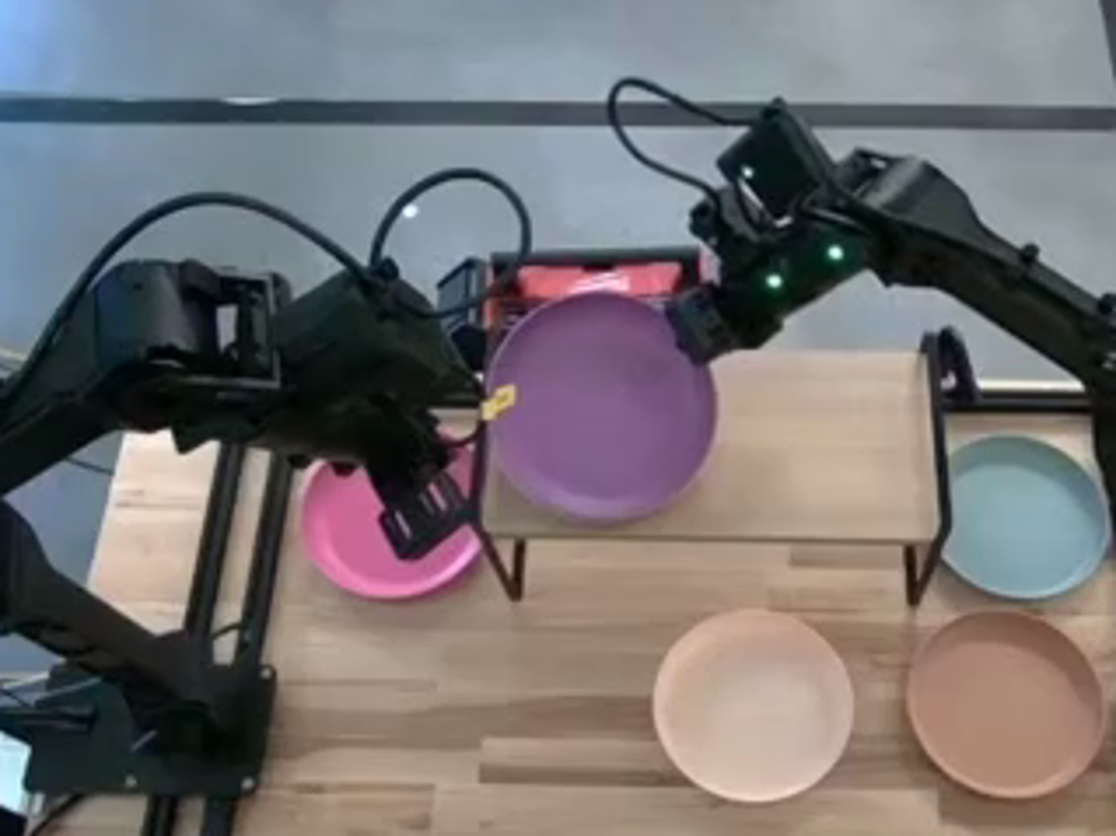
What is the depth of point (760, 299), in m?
0.872
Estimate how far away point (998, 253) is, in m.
0.749
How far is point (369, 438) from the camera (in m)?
0.675
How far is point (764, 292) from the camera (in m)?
0.866
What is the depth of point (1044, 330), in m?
0.739
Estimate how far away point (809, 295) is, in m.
0.859
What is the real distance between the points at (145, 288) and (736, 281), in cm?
46.6
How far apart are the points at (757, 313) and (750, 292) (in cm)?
1.9
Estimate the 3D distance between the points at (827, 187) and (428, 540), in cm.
37.6
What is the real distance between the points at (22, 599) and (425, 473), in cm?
27.1
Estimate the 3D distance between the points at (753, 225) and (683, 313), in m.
0.102
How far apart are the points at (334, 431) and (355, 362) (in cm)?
8.0
